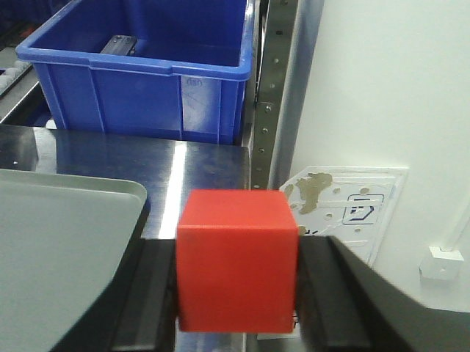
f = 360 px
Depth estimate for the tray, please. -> 420 millimeters
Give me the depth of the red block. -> 98 millimeters
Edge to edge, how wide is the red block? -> 33 millimeters
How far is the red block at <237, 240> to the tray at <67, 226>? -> 379 millimeters
